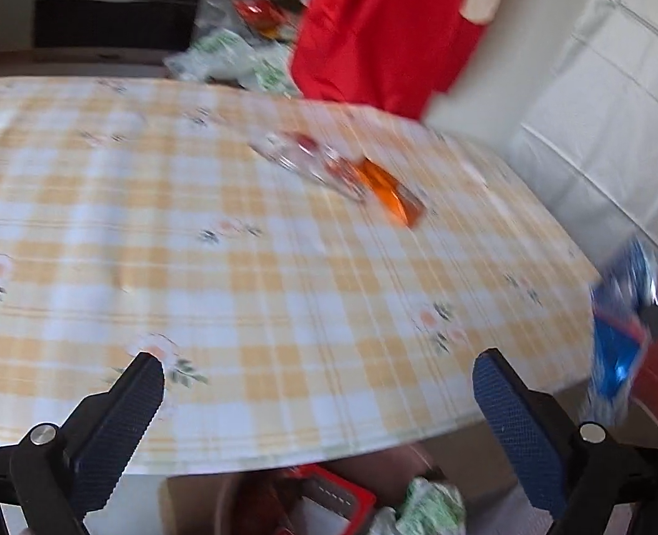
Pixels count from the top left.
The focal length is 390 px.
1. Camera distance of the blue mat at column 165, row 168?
This image doesn't seem to have a blue mat in it.
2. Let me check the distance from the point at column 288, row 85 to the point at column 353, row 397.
104.9 cm.
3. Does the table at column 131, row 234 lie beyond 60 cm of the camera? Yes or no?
No.
